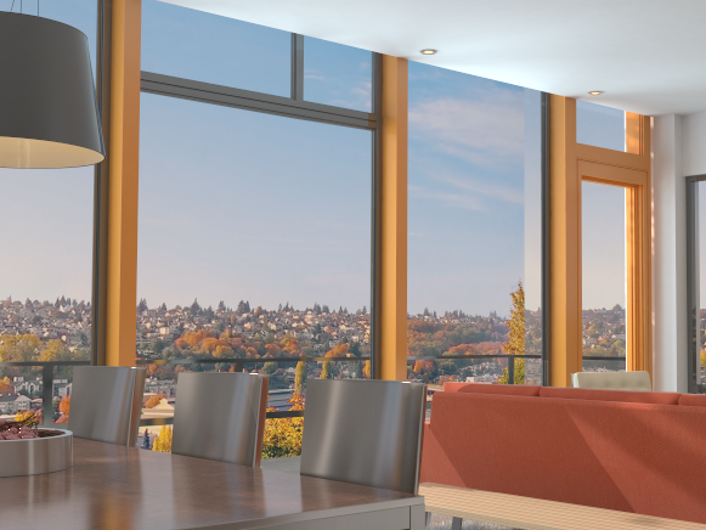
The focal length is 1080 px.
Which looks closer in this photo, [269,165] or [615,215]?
[269,165]

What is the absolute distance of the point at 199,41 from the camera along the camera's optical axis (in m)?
7.16

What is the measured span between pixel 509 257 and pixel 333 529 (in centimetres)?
681

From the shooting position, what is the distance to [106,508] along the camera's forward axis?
7.77ft

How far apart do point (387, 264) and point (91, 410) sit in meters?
4.11

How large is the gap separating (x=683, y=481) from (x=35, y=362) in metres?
3.78

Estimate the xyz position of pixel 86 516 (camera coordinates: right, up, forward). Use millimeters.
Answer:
(-556, -525, 2275)

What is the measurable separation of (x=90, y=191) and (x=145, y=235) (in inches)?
17.5

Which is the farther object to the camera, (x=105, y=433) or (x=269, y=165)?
(x=269, y=165)

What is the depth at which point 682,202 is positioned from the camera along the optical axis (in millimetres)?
9942

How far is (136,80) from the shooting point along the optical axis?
6.63m

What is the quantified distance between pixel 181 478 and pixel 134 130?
13.4 feet

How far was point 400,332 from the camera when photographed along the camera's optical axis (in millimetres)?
7918

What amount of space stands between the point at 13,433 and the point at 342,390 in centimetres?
92

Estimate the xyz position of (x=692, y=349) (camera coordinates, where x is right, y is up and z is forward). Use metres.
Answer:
(3.14, -0.78, 9.86)

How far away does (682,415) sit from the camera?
434 centimetres

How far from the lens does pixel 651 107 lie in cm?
966

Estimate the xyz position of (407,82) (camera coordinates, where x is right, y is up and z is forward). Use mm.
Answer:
(411, 1369, 8077)

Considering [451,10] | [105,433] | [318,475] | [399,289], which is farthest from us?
[399,289]

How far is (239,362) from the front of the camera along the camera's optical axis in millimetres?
7247

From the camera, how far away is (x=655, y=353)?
9956 millimetres

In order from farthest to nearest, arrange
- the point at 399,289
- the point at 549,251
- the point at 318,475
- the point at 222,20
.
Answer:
the point at 549,251 → the point at 399,289 → the point at 222,20 → the point at 318,475
